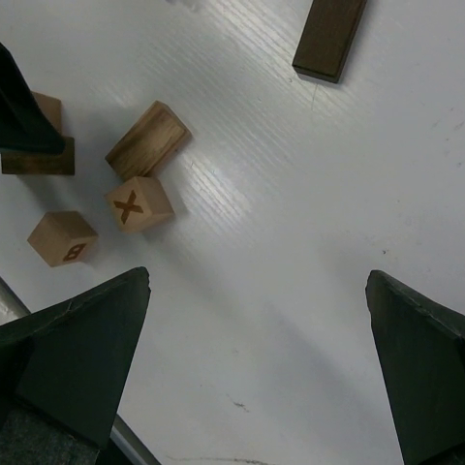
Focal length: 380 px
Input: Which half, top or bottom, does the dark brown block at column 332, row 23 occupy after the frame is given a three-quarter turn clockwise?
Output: top
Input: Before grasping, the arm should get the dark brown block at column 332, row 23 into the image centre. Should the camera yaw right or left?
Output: right
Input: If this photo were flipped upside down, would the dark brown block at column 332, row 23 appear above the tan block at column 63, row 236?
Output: no
